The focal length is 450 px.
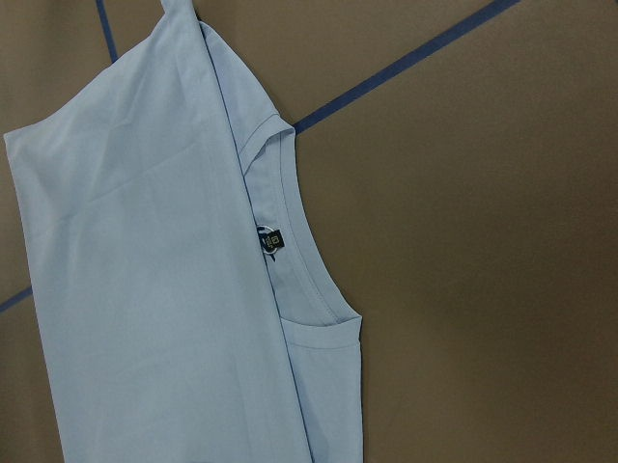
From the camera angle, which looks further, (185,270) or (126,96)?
(126,96)

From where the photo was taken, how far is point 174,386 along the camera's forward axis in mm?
400

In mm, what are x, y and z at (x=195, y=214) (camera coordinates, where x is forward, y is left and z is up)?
(403, 104, 14)

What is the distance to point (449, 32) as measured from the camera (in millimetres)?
314

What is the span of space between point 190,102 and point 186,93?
12 mm

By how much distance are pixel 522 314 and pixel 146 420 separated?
0.337 metres

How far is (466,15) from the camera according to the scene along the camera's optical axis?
0.309 meters

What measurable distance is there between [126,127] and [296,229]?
0.227 metres

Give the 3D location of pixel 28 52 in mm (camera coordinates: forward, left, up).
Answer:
(552, 350, 221)

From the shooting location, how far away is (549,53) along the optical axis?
0.284m

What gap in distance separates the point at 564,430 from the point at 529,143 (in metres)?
0.177

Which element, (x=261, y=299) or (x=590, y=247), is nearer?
(x=590, y=247)

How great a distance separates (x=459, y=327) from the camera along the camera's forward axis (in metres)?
0.297

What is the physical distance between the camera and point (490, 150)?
296 millimetres

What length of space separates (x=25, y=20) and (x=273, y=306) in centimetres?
50.7

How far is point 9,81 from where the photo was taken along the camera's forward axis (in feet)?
1.856

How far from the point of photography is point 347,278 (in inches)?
13.26

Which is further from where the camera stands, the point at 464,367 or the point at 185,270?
the point at 185,270

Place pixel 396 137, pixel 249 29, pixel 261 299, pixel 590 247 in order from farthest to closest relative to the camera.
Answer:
pixel 249 29 → pixel 261 299 → pixel 396 137 → pixel 590 247

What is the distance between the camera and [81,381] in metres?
0.456

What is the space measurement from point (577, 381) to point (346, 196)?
0.628 feet

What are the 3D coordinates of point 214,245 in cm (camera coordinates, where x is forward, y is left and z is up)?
(39.1, 8.3, -1.4)

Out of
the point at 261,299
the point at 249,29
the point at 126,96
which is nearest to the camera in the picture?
the point at 261,299
